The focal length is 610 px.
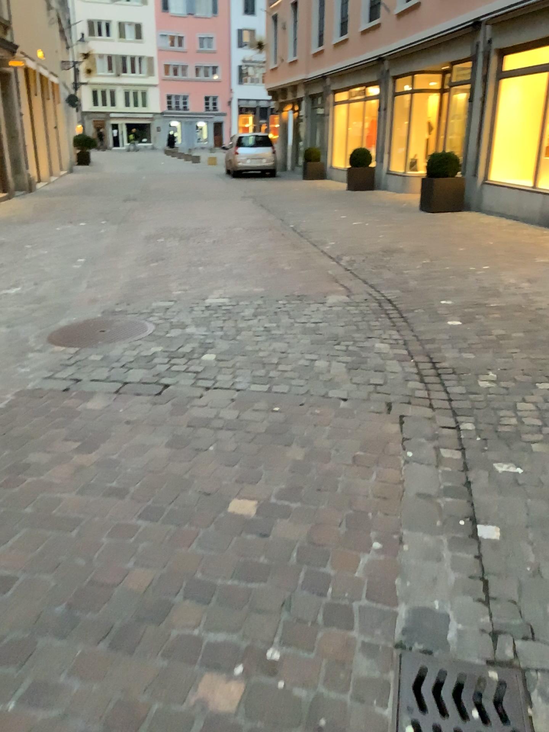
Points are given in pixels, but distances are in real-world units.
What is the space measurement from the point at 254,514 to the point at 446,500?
0.74 m

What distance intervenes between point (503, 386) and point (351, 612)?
2046 millimetres

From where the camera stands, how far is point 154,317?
4.62 meters

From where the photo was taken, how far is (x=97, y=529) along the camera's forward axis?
2088mm

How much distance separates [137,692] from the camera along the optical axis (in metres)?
1.47

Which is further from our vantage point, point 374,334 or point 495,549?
point 374,334

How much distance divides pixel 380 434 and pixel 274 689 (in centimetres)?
150

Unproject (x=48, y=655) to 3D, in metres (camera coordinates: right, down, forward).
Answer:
(-0.58, 0.77, 1.58)

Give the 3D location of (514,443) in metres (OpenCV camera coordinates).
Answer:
(1.09, 0.39, 2.75)

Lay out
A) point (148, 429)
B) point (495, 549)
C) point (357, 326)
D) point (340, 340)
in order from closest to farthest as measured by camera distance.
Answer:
1. point (495, 549)
2. point (148, 429)
3. point (340, 340)
4. point (357, 326)

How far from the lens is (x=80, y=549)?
198cm

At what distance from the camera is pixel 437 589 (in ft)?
6.12

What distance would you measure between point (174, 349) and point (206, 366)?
395 millimetres

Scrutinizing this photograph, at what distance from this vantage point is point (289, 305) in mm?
4984

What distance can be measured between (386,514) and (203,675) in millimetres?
934

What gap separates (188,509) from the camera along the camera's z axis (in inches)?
87.1

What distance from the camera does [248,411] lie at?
3.04 metres

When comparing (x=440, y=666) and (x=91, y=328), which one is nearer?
(x=440, y=666)

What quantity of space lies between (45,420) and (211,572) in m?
1.42

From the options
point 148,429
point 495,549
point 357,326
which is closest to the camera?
point 495,549

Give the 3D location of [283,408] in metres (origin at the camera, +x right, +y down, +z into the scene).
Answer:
(0.05, 0.26, 3.07)

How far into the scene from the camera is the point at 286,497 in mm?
2299

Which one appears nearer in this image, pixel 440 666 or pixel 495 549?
pixel 440 666
